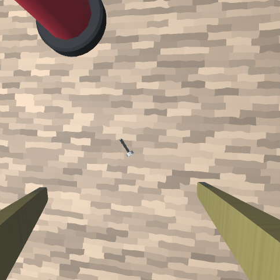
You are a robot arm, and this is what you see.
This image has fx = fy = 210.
the bolt sideways correction (cm): right 0.7
camera-to-bolt distance (cm): 26.8
